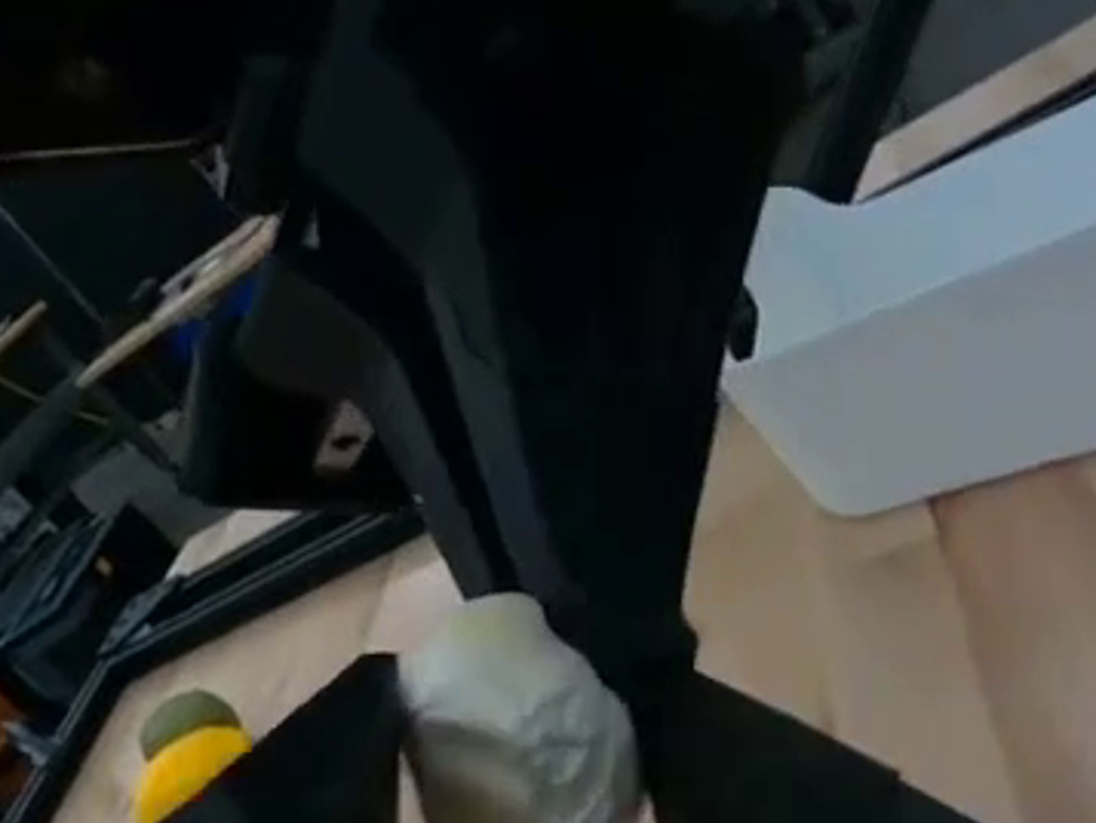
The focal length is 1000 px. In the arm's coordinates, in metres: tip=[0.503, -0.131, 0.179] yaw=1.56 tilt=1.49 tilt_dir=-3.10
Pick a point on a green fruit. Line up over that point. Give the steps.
Green fruit: pixel (191, 713)
Where the gripper would land: (547, 701)
Gap right in the picture: about -0.250 m
Gap up in the picture: about 0.319 m
Picture right, in the arm's axes = (cos(yaw), sin(yaw)) = (cos(1.56), sin(1.56)) = (0.011, 1.000)
Picture up, in the arm's axes = (-sin(yaw), cos(yaw)) = (-1.000, 0.011)
Move = gap right * picture right + gap up * picture up = -0.250 * (0.011, 1.000) + 0.319 * (-1.000, 0.011) = (-0.322, -0.246) m
Goal = tip + move = (0.503, -0.131) + (-0.322, -0.246) = (0.181, -0.377) m
Distance to move = sqrt((-0.322)^2 + (-0.246)^2) = 0.405 m
Already lined up (within 0.02 m)? 0.405 >= 0.02, so no
